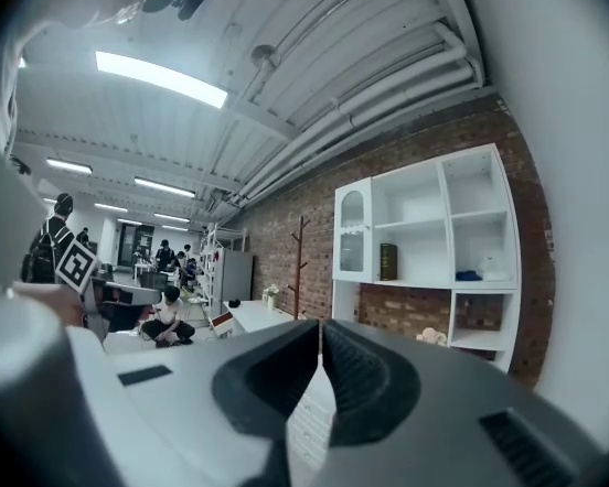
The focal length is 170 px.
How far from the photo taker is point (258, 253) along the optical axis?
2845 mm

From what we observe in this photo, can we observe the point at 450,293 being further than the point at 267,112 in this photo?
No

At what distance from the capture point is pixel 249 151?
7.383 ft

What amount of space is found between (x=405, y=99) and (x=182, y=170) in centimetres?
346.8

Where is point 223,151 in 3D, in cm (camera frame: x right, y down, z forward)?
(-126.9, -140.1, 226.1)

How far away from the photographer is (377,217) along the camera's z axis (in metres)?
0.958

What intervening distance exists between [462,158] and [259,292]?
2.862 meters

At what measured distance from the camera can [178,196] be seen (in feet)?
11.248

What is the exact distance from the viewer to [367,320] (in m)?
1.178

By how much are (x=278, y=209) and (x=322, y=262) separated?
1.274 metres

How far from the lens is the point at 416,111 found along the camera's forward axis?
0.987 meters

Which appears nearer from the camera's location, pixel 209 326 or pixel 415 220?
pixel 415 220

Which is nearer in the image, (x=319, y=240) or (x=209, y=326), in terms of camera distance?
(x=319, y=240)

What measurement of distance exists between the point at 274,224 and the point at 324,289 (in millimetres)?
1407

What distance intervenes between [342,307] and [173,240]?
4.962 meters

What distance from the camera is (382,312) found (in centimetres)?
109.6

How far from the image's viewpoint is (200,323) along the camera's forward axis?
2.707 m

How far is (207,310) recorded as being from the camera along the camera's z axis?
2.934 meters

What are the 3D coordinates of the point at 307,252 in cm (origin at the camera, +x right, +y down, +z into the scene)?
(3.0, 10.5, 185.6)

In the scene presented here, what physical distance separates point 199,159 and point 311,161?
2.048m

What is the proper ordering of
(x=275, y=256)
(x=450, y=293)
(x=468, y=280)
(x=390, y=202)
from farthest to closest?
(x=275, y=256) > (x=390, y=202) > (x=450, y=293) > (x=468, y=280)

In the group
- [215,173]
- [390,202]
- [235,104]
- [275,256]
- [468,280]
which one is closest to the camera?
[468,280]

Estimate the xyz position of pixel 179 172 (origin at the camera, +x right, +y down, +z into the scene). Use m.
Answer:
(-2.314, -1.274, 2.563)
